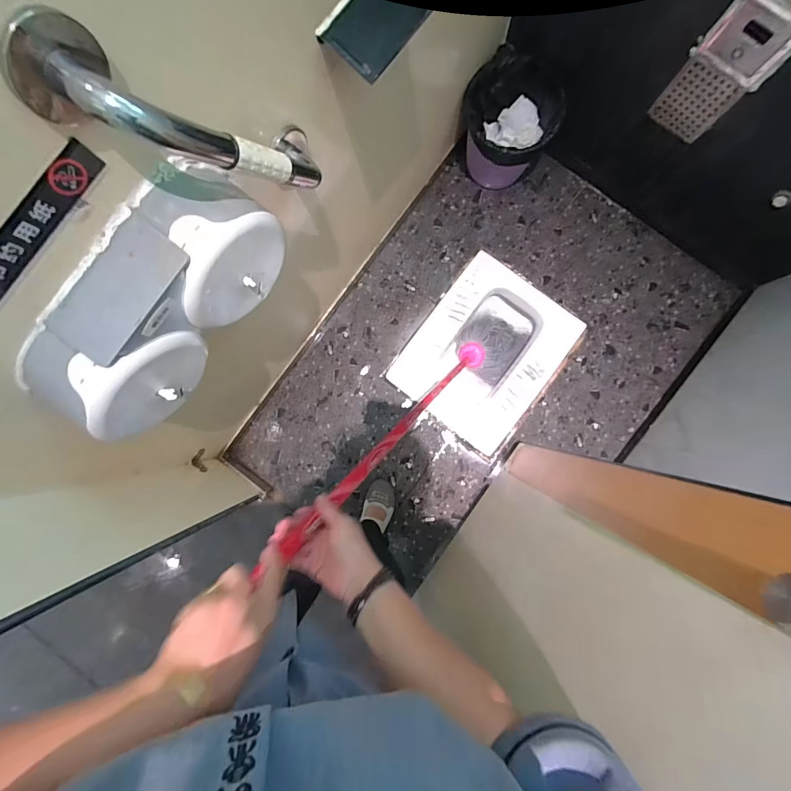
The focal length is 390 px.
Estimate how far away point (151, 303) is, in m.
0.451
